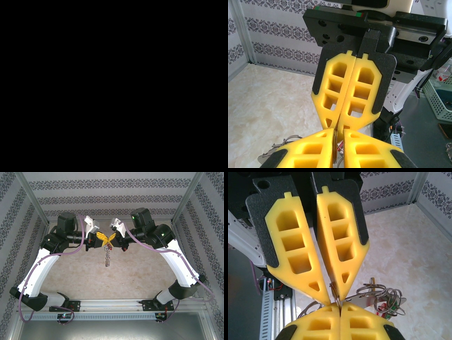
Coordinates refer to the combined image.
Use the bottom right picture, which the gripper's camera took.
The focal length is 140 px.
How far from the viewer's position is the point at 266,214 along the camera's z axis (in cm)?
7.0

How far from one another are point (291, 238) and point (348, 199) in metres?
0.040

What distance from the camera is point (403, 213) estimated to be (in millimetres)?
732

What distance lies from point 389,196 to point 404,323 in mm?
657

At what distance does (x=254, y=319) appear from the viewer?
19.63 inches

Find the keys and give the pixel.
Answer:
[384,309]

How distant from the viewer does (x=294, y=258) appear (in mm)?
75

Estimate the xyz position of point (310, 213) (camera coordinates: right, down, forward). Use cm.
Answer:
(-2.6, -3.8, 11.9)

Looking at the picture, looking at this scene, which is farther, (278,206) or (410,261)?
(410,261)

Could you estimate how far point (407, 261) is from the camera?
1.882 ft

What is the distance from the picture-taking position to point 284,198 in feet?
0.240

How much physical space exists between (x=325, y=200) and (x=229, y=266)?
2.504 feet

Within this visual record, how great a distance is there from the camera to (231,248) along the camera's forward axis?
2.303 ft

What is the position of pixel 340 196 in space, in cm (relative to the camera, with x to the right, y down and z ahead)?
(0.0, -3.6, 8.1)

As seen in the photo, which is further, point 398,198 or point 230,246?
point 398,198

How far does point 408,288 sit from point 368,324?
19.95 inches

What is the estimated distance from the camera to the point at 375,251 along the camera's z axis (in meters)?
0.616

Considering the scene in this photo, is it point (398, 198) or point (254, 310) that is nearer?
point (254, 310)
